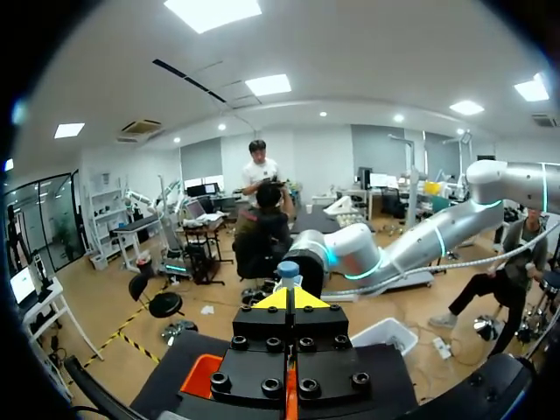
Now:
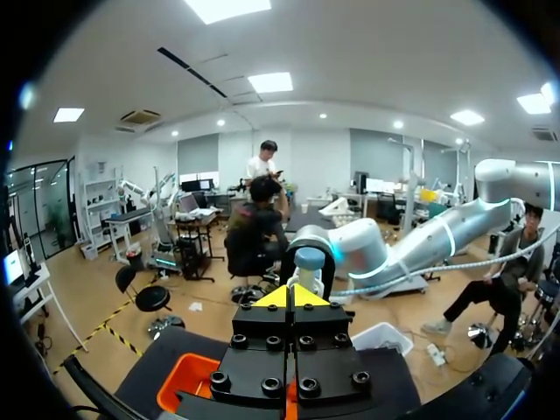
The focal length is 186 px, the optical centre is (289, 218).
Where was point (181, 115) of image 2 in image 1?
[182, 122]
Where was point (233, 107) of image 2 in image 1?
[232, 111]
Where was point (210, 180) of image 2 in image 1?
[215, 184]
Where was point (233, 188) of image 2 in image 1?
[238, 191]
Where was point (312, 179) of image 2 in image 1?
[316, 178]
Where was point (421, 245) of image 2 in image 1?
[412, 247]
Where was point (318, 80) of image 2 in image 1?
[315, 79]
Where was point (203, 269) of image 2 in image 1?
[213, 273]
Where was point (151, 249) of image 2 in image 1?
[161, 256]
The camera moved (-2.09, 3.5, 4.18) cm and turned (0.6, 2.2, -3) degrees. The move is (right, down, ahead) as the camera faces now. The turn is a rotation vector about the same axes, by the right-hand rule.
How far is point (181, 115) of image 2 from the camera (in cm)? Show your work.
In image 1: (182, 122)
Lens distortion: too large to triangulate
Estimated depth ~ 297.4 cm
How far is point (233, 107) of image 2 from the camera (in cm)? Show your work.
In image 1: (232, 111)
Lens distortion: too large to triangulate
Estimated depth ~ 300.6 cm
